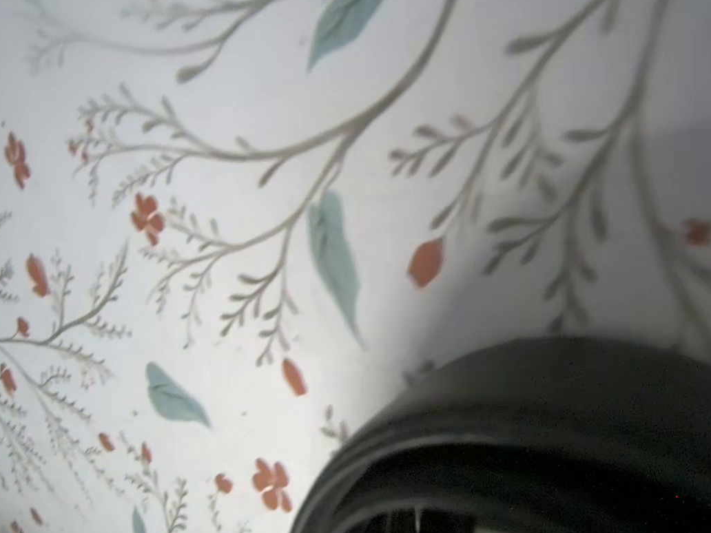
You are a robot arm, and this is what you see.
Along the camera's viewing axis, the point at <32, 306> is 20.6 cm out.
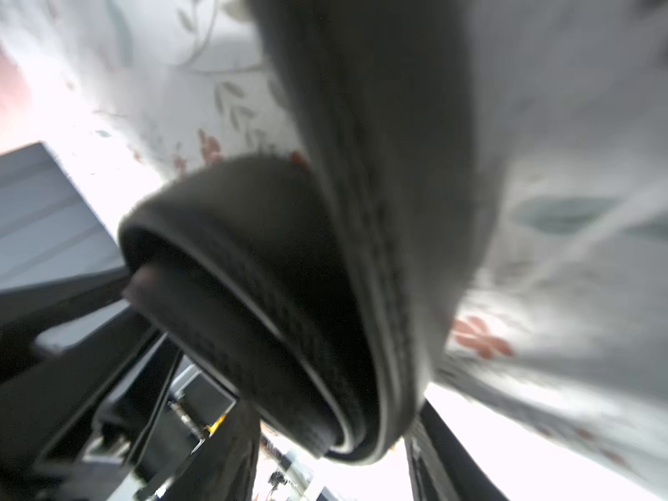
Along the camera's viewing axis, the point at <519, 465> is 9.3 cm out.
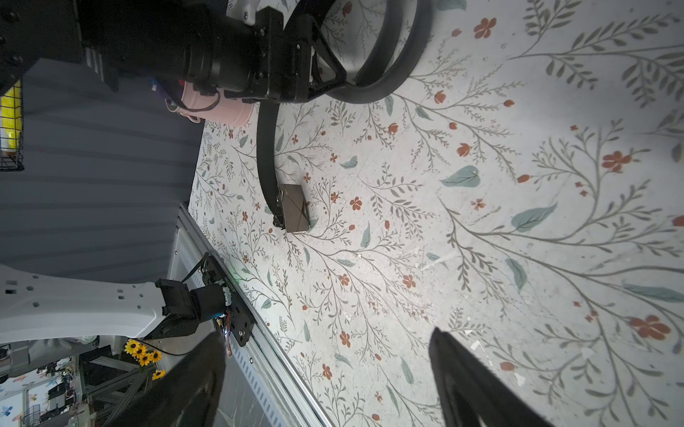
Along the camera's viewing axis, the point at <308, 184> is 35.9 cm out.
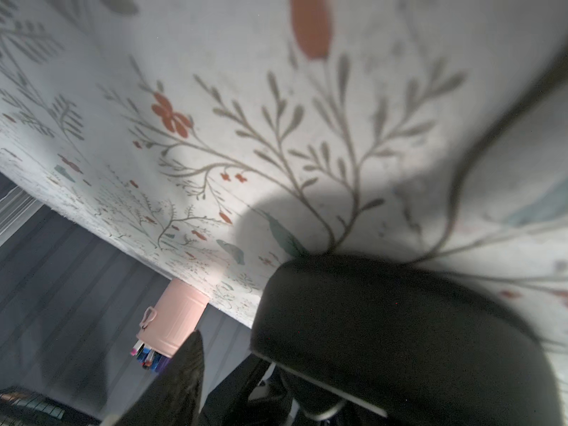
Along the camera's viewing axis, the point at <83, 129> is 10.0 cm out.
